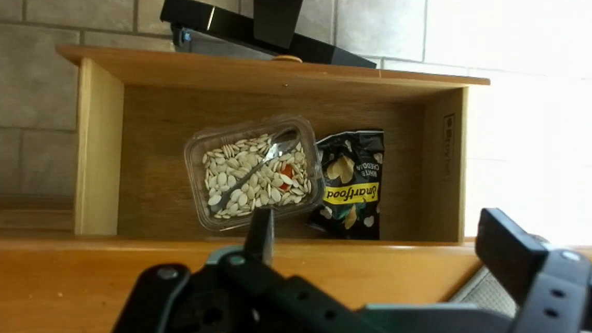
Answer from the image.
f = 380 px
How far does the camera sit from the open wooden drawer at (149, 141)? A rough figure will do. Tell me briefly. Roughly 58 centimeters.
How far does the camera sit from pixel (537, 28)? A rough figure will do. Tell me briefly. Roughly 132 centimeters.
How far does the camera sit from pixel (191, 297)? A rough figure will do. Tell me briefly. Roughly 11 centimeters.
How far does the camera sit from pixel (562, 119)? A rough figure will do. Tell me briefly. Roughly 132 centimeters.
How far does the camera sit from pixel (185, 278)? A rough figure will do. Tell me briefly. Roughly 11 centimeters.
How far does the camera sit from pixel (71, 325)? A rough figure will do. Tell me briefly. Roughly 32 centimeters.
